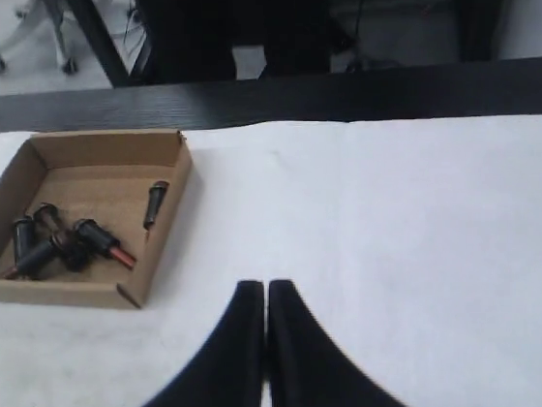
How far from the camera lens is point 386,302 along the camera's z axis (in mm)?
326

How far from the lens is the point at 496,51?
1301 mm

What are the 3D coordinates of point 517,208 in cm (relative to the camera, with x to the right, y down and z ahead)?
(18.0, 0.4, 35.1)

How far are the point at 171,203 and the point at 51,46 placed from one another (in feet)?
5.851

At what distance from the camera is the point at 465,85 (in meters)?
0.435

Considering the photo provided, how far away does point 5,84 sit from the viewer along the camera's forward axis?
1.757 metres

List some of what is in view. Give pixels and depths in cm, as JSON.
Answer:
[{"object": "box", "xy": [62, 292], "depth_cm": 34.7}]

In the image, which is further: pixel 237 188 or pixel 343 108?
pixel 343 108

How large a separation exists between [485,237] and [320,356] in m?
0.296

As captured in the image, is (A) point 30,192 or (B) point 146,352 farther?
(A) point 30,192

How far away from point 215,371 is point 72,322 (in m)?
0.317

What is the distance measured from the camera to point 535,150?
14.91 inches

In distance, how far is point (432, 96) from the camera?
434mm

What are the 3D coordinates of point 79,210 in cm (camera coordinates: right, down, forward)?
(-16.9, 0.6, 41.9)

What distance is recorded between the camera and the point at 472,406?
0.281 meters

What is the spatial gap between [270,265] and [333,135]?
13.8cm

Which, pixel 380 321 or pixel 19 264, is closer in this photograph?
pixel 380 321

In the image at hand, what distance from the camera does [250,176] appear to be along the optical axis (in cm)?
41.1
